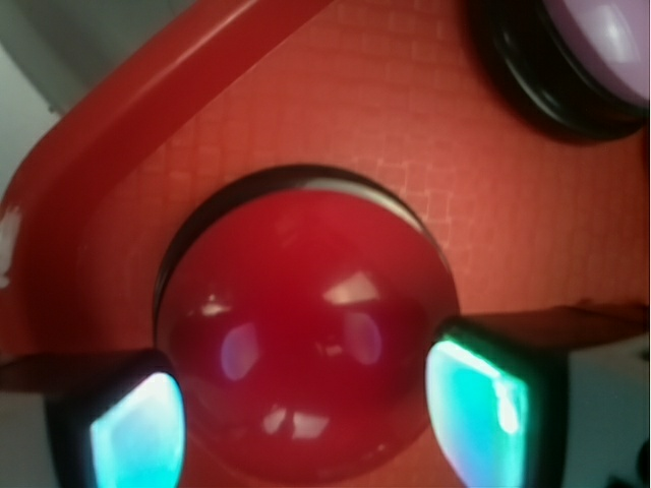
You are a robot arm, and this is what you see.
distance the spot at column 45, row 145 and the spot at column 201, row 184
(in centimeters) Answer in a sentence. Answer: In the real scene, the spot at column 45, row 145 and the spot at column 201, row 184 are separated by 4.1 cm, point to point.
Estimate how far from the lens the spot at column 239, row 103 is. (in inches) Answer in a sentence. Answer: The spot at column 239, row 103 sits 4.0 in from the camera.
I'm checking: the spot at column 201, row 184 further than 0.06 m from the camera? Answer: Yes.
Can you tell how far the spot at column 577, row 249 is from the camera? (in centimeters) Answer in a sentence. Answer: In this image, the depth of the spot at column 577, row 249 is roughly 11.5 cm.
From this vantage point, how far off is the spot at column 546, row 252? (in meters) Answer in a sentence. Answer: From the lens, the spot at column 546, row 252 is about 0.114 m away.
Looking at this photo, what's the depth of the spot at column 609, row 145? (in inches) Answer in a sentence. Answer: The camera is separated from the spot at column 609, row 145 by 4.5 in.
